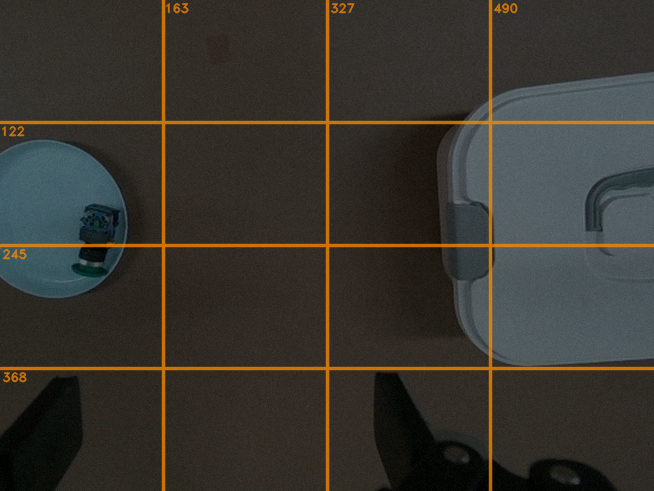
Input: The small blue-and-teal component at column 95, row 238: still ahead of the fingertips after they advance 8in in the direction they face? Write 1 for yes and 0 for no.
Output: 1
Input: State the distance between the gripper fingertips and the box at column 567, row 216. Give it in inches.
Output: 14.0
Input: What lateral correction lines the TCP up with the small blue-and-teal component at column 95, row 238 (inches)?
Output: left 7.0
